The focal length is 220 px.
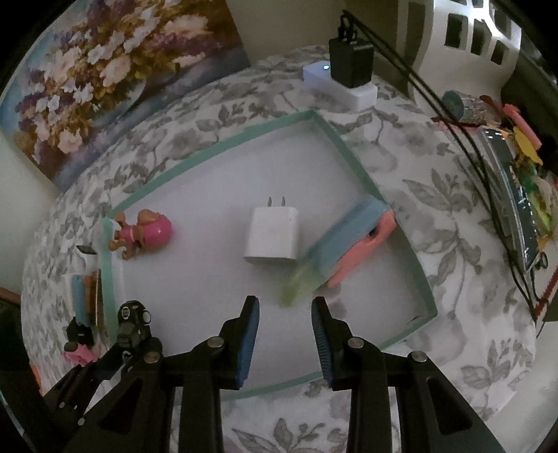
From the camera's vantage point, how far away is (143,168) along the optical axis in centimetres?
26.3

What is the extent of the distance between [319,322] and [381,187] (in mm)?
153

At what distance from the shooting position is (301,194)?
0.20 m

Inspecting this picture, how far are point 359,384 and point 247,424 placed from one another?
0.15 meters

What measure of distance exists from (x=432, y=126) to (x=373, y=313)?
0.838ft

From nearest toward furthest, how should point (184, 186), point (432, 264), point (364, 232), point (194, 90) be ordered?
1. point (364, 232)
2. point (432, 264)
3. point (184, 186)
4. point (194, 90)

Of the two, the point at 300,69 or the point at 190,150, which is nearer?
the point at 190,150

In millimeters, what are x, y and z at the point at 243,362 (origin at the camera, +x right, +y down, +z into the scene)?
(-15, 45, 73)

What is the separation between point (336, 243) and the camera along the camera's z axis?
13.7cm

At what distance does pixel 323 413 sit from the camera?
0.13 metres

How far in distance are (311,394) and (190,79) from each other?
51.3 cm

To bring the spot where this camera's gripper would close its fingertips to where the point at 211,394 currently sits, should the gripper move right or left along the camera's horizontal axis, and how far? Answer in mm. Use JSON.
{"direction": "left", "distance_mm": 23}

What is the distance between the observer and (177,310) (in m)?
0.18

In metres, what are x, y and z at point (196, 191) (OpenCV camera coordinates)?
(-0.095, -0.059, 0.218)

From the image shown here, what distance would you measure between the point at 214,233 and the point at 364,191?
0.14 meters

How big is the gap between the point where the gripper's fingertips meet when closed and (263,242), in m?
0.05

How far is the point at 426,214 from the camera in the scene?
17.1 centimetres

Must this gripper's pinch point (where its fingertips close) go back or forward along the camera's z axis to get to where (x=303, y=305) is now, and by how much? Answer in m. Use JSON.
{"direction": "forward", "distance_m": 0.035}

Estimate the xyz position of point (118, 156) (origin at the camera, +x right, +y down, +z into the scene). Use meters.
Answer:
(-0.324, -0.175, 0.302)

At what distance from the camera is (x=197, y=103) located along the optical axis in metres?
0.29

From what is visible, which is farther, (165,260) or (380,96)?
(380,96)

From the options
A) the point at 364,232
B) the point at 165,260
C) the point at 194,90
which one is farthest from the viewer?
the point at 194,90

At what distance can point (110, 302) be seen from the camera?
175mm

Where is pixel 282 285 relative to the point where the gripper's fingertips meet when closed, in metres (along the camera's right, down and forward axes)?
(-0.001, -0.004, 0.043)

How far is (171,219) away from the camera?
21.3 cm

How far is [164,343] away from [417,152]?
1.117ft

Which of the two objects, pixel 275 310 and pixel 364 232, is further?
pixel 275 310
